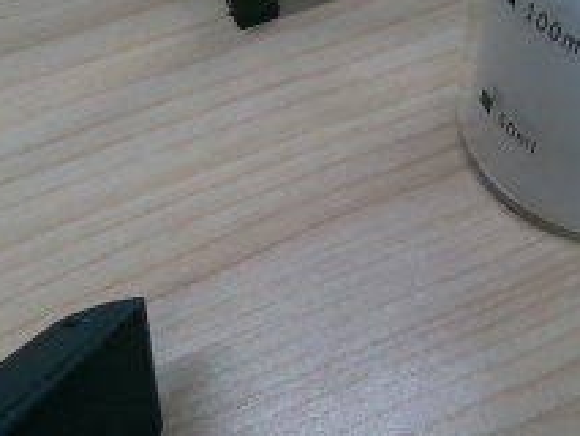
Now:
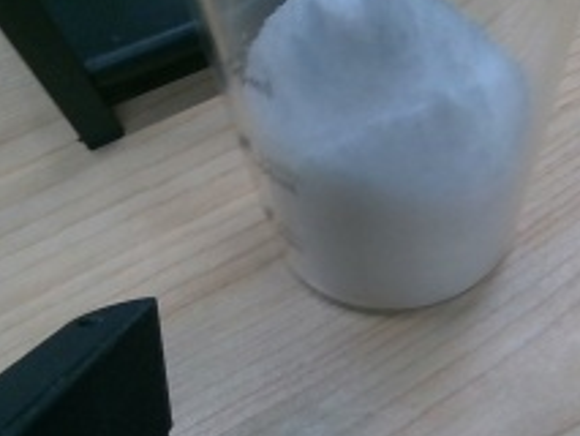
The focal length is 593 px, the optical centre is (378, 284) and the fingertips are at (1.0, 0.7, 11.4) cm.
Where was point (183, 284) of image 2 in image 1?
[353, 185]
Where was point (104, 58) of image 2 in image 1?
out of view
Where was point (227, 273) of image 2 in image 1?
[403, 179]
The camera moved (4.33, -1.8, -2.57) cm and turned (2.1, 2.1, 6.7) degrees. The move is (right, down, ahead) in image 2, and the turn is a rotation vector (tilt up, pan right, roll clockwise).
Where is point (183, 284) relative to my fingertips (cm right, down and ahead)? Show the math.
Same point in image 1: (353, 185)
Lens distortion: small
Corrected for the turn = (353, 185) rotated by (-2.1, -2.1, -6.7) degrees = (321, 212)
Disparity in x = 321 − 183 = 138 px
Pixels from centre = 321 − 378 = -57 px
Depth = (focal length × move right − pixels from centre × move ahead) / disparity = (593 × 4.33 − (-57) × (-2.57)) / 138 = (2567.69 − 146.49) / 138 = 2421.2 / 138 = 17.5 cm
Right of the camera = (x − centre x) × depth / focal length = (183 − 378) × 17.5 / 593 = -5.8 cm
Down from the camera = (y − centre y) × depth / focal length = (284 − 284) × 17.5 / 593 = 0.0 cm
From the fingertips = (right, down, depth) − fingertips = (-5.8, 0.0, 17.5) − (1.0, 0.7, 11.4) = (-6.8, -0.7, 6.1) cm
Would closing now pinch that exact spot? no
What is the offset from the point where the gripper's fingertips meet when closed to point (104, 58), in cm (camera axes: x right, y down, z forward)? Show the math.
Same point in image 1: out of view, so can't triangulate
Depth ≈ 20.5 cm
Right of the camera ≈ -9.6 cm
Down from the camera ≈ -7.9 cm
From the fingertips = (right, down, depth) − fingertips = (-9.6, -7.9, 20.5) − (1.0, 0.7, 11.4) = (-10.6, -8.6, 9.1) cm
Would closing now pinch that exact spot? no
